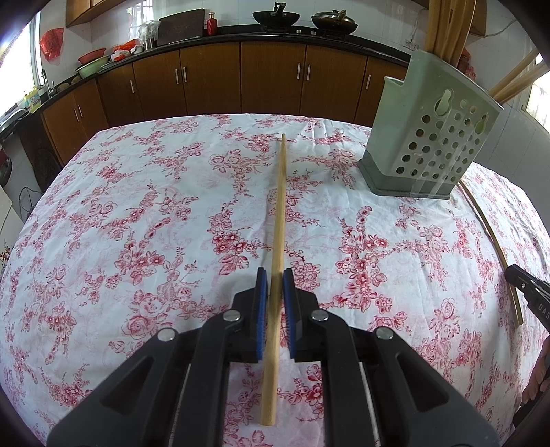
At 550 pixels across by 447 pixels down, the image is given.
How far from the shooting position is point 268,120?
0.28 meters

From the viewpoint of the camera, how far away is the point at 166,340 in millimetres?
60

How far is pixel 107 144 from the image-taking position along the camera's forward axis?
0.804 feet

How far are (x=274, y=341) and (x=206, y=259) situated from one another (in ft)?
0.23

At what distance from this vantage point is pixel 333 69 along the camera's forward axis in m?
0.99

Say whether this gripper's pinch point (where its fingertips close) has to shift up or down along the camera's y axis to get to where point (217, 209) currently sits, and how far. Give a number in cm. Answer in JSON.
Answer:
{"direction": "up", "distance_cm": 4.7}

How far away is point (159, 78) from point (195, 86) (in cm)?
27.8

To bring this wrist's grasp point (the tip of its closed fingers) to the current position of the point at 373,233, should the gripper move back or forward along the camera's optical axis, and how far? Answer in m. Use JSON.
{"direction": "forward", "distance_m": 0.030}

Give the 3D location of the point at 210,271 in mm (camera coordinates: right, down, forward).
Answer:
(-42, 31, 134)

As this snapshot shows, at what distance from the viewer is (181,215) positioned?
162 mm

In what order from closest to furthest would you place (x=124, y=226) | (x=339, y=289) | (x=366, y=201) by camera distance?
(x=339, y=289), (x=124, y=226), (x=366, y=201)

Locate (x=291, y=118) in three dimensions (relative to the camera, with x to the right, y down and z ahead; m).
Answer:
(0.027, -0.159, 0.288)

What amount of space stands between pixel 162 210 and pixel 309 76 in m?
1.29

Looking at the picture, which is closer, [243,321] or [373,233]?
[243,321]

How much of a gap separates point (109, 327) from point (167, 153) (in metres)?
0.20

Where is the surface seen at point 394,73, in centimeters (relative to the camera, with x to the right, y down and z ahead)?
(77.5, -97.3, 92.8)

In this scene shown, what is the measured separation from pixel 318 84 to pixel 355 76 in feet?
0.82

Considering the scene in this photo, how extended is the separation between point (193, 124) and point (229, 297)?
0.843ft

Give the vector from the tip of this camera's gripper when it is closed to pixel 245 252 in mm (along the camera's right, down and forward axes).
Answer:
(-20, -15, 14)

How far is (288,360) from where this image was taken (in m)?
0.10

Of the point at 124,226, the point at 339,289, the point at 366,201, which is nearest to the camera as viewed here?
the point at 339,289

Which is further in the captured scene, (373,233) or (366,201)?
(366,201)

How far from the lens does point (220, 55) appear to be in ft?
3.06

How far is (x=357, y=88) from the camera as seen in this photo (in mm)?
1066

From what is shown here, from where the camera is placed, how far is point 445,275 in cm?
13.5

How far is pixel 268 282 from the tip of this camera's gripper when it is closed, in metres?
0.003

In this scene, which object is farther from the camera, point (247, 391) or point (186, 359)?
point (247, 391)
